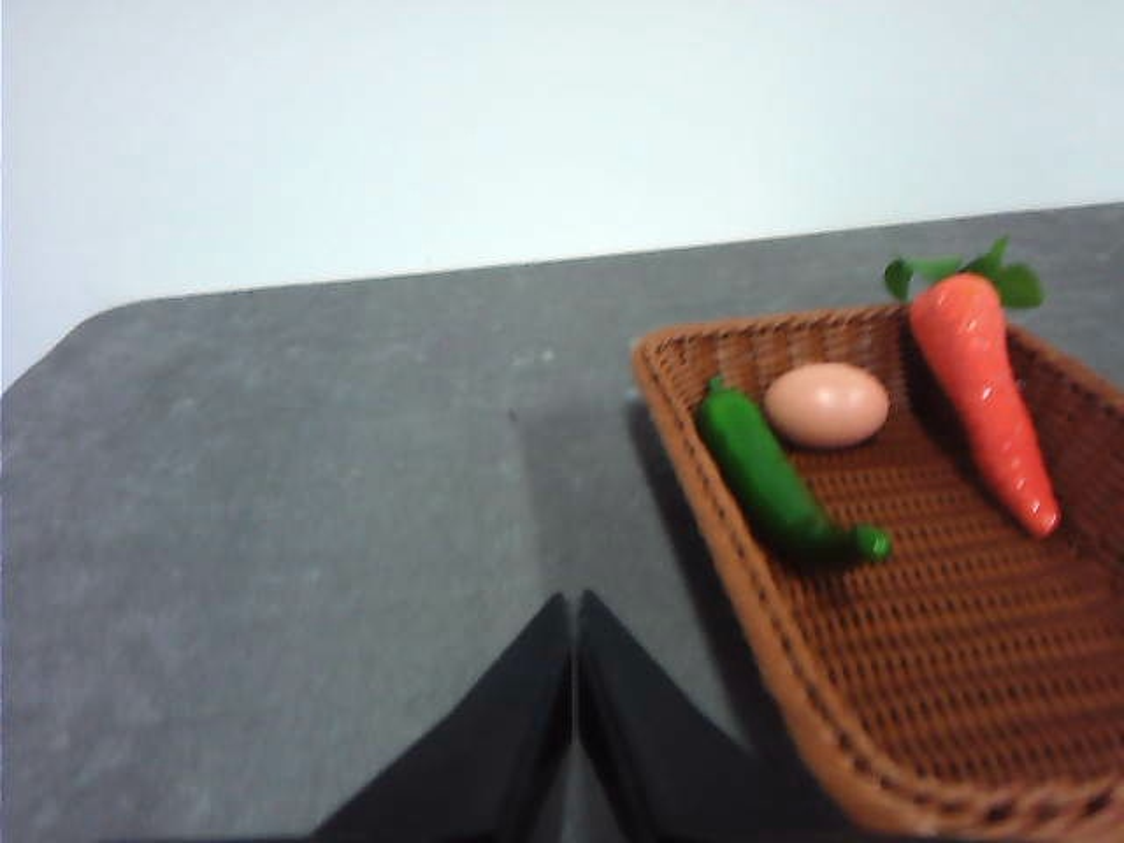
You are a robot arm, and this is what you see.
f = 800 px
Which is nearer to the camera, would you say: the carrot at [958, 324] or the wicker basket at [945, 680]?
wicker basket

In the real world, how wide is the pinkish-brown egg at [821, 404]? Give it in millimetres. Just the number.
41

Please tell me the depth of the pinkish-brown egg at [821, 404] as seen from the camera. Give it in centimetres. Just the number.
38.5

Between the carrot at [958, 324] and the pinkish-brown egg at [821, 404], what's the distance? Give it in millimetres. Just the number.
74

